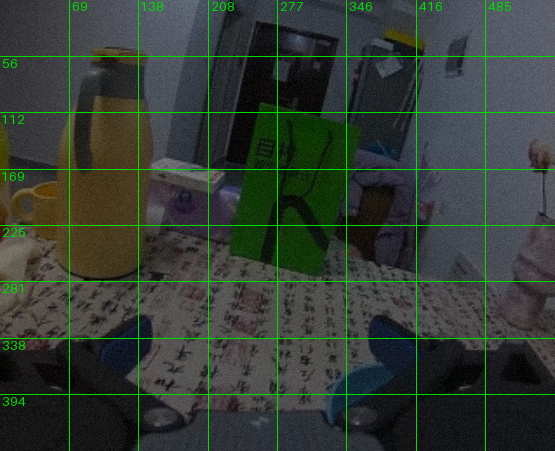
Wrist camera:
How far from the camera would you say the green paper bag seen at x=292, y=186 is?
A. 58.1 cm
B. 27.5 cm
A. 58.1 cm
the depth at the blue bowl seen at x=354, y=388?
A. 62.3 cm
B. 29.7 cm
B. 29.7 cm
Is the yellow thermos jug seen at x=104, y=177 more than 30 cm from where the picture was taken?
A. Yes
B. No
A. Yes
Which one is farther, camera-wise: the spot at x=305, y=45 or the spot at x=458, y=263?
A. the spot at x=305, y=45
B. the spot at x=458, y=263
A. the spot at x=305, y=45
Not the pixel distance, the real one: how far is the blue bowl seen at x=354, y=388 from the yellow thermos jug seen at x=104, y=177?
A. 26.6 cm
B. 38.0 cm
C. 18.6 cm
B. 38.0 cm
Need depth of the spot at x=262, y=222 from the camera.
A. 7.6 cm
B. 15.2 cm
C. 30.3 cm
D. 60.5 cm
D. 60.5 cm
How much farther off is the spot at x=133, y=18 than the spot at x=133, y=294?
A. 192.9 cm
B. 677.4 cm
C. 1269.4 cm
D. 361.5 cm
A. 192.9 cm
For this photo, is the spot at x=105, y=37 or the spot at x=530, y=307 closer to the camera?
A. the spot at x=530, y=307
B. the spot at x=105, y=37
A. the spot at x=530, y=307
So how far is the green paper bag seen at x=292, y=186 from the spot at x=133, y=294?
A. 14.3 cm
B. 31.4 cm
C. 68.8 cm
B. 31.4 cm
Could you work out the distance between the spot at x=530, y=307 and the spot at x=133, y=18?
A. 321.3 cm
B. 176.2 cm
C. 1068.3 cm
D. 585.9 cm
A. 321.3 cm
